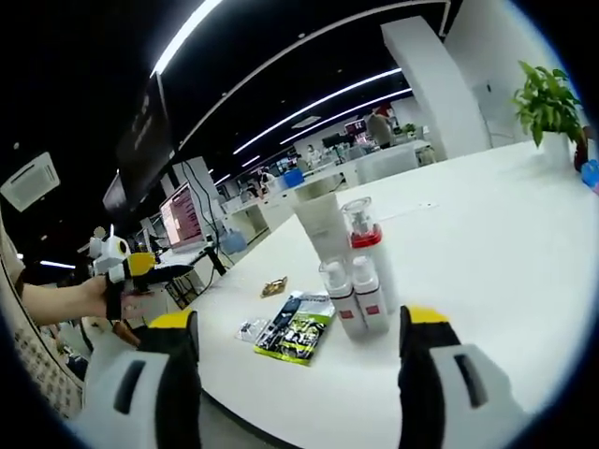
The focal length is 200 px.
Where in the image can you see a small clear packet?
[251, 330]

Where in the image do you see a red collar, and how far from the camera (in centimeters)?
(365, 245), 21.9 centimeters

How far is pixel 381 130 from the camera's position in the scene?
3.378 metres

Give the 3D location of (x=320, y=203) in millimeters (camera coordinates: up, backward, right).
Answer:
(24, -237, 28)

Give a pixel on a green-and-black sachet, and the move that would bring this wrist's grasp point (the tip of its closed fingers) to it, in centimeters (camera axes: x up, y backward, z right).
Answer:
(298, 337), offset (-12.3, -14.4, -1.1)

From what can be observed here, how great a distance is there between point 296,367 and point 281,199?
2.834m

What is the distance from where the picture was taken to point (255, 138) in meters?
4.814

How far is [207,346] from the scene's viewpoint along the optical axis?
0.320 m

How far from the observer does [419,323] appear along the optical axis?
73mm

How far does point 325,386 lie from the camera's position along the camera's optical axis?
6.81 inches

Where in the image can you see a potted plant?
(547, 108)

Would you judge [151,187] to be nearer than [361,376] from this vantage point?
No

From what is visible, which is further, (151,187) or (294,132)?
(294,132)

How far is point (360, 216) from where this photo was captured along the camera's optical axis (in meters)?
0.221

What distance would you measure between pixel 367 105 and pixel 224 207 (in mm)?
4790

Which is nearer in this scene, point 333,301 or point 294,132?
point 333,301

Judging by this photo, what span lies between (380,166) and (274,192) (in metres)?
2.267

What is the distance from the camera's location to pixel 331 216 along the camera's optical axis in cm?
23.8

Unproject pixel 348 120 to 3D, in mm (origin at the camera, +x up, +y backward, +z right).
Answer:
(2949, -4924, 1446)

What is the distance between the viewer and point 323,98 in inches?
160.84

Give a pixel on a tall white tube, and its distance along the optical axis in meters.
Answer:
(321, 224), 0.245 meters

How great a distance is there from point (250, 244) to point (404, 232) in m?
3.686
